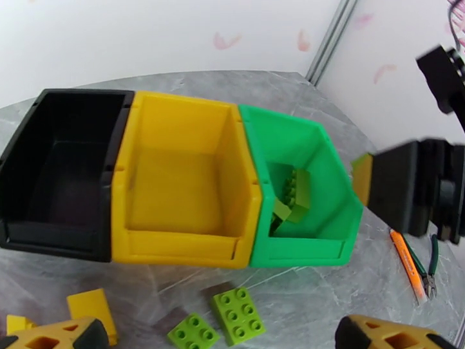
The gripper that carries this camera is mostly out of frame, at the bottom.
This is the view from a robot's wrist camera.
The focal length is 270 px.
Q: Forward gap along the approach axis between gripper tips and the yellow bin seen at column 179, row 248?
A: 12cm.
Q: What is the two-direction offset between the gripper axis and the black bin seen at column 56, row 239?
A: 14cm to the left, 3cm down.
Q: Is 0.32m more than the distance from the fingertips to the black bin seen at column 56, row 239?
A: Yes.
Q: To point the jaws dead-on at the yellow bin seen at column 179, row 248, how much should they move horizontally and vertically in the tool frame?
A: 4cm to the left, 5cm down.
